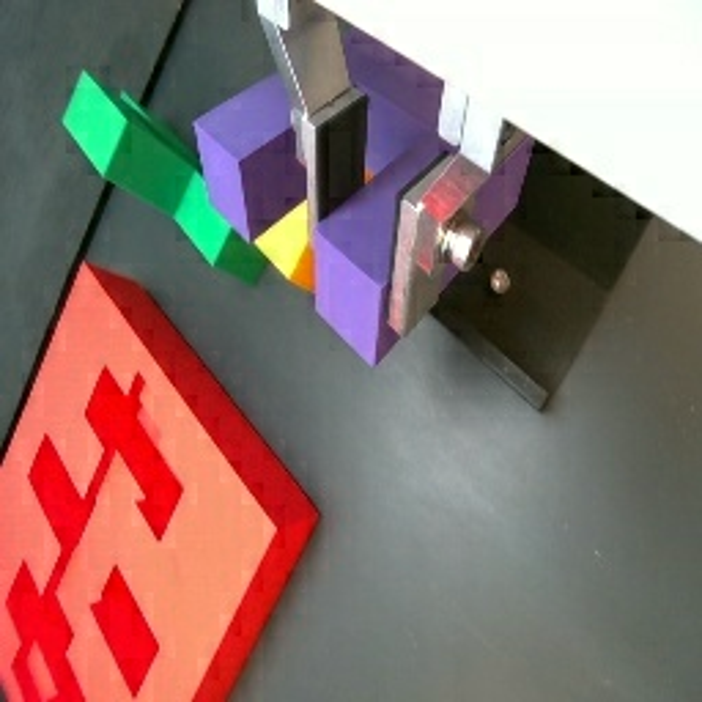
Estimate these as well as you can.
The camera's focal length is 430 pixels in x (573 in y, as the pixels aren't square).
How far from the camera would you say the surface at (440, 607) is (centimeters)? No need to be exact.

25 cm

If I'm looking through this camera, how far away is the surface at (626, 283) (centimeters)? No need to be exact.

22 cm

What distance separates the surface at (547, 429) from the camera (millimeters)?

231 mm

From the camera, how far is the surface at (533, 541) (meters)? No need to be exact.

0.23 m

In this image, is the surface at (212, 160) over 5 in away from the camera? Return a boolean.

True

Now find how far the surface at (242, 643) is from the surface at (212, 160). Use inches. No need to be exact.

9 in

